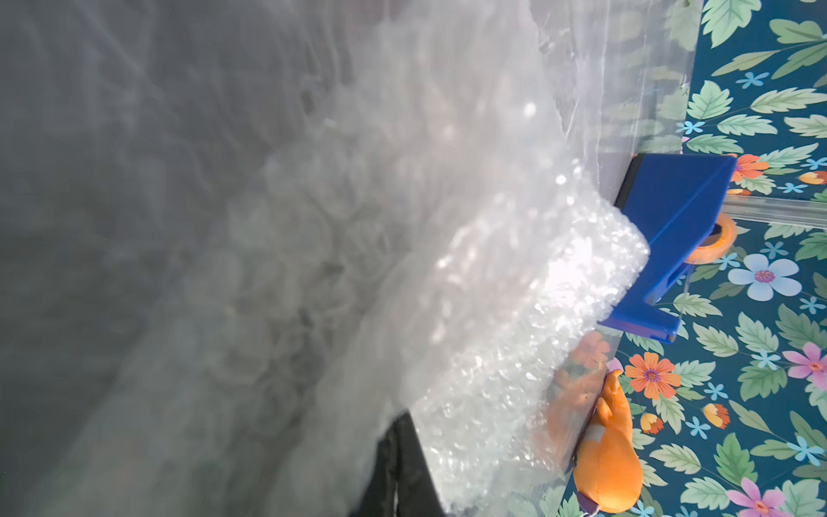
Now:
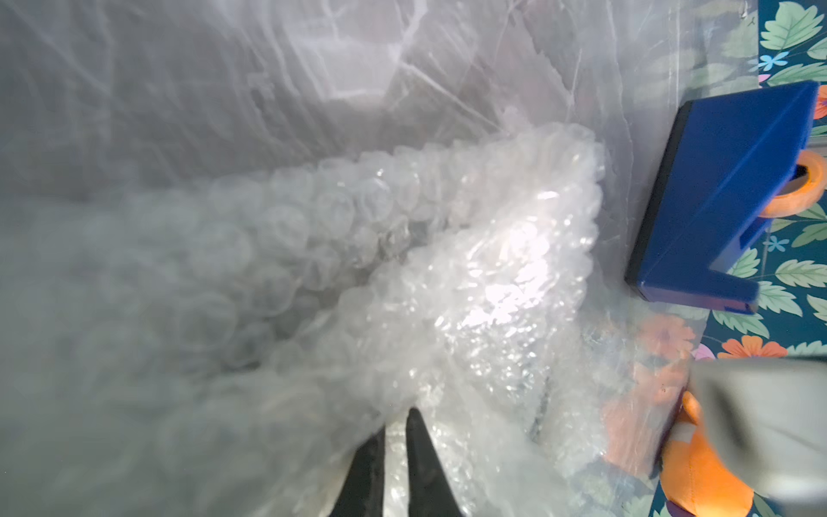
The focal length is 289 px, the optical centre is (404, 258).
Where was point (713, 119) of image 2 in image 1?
[658, 173]
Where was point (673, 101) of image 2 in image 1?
[629, 150]
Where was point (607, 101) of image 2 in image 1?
[589, 146]
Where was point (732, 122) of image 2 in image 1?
[672, 178]
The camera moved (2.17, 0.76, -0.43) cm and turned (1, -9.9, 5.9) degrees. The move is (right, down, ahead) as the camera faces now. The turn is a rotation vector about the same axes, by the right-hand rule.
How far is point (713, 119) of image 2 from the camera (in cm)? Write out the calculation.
Match in image 1: (658, 173)
Lens distortion: small
Without the rotation = (658, 173) rotated by (-1, 9.9, -5.9) degrees = (748, 129)
Disparity in x = 748 - 713 = 35 px
Pixels from centre = 748 - 404 = 344 px
Depth = (focal length · move right - pixels from centre · move ahead) / disparity = (289 · 2.17 - 344 · (-0.43)) / 35 = (627.13 - (-147.92)) / 35 = 775.05 / 35 = 22.1 cm
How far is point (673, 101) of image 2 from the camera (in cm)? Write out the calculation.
Match in image 1: (629, 150)
Lens distortion: small, but non-square pixels can throw off triangulation
Depth by eye ≈ 23.1 cm
